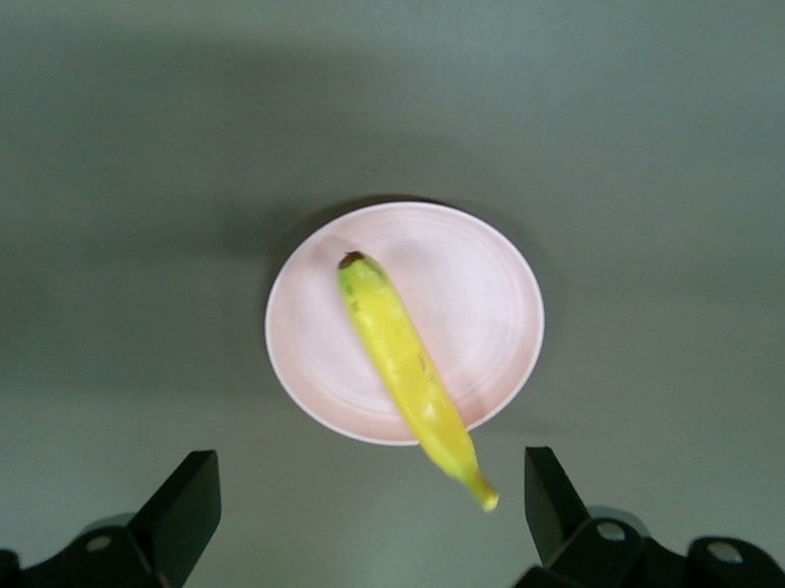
Q: Estimate how much forward motion is left before the fingertips come level with the banana. A rough figure will do.
A: Looks like 8 in.
Q: Is the pointing axis of your fingers within 0.68 in of the banana?
A: no
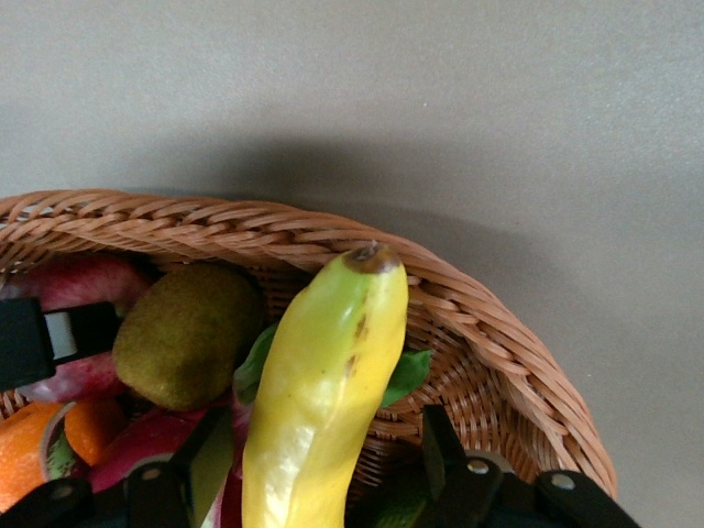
Q: Is the pointing axis of your fingers within 1 in of the brown kiwi?
A: no
